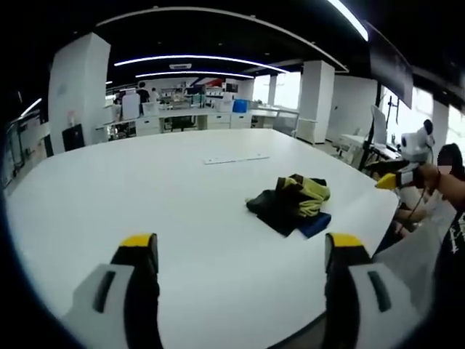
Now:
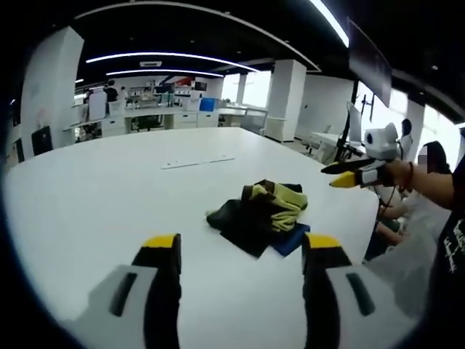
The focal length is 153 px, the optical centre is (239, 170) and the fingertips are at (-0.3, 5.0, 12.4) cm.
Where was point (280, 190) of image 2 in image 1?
[307, 182]
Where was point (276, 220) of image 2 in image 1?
[303, 207]
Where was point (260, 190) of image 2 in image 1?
[291, 181]
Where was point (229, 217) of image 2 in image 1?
[265, 204]
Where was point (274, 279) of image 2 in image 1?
[298, 255]
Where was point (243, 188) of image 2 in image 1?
[278, 180]
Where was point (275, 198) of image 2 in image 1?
[303, 188]
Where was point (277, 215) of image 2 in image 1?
[304, 202]
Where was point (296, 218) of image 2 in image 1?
[319, 206]
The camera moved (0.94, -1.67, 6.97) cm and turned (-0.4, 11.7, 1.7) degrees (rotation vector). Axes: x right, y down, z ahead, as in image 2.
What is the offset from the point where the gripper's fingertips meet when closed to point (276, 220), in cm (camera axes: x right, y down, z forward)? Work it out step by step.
Same point in image 1: (303, 207)
Lens distortion: small
With the camera's turn undone = (303, 207) rotated by (0.4, -11.7, -1.7) degrees = (270, 202)
Parallax in y = 202 - 220 = -18 px
Pixels from centre = 202 - 170 = 32 px
Depth = (focal length × move down - pixels from centre × move ahead) / parallax = (153 × (-1.67) - 32 × 6.97) / (-18) = (-255.51 - 223.04) / (-18) = -478.55 / (-18) = 26.6 cm
Right of the camera ≈ 6.8 cm
Down from the camera ≈ 9.2 cm
Offset = (right, down, depth) - fingertips = (6.8, 9.2, 26.6) - (-0.3, 5.0, 12.4) = (7.1, 4.2, 14.2) cm
Between the fingers? no
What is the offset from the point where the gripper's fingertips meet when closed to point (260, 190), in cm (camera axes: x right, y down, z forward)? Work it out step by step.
Same point in image 1: (291, 181)
Lens distortion: too large to triangulate
Depth by eye ≈ 28.3 cm
Right of the camera = (x - centre x) × depth / focal length = (260 - 239) × 28.3 / 153 = 3.9 cm
Down from the camera = (y - centre y) × depth / focal length = (190 - 170) × 28.3 / 153 = 3.7 cm
Offset = (right, down, depth) - fingertips = (3.9, 3.7, 28.3) - (-0.3, 5.0, 12.4) = (4.2, -1.3, 15.9) cm
Between the fingers? no
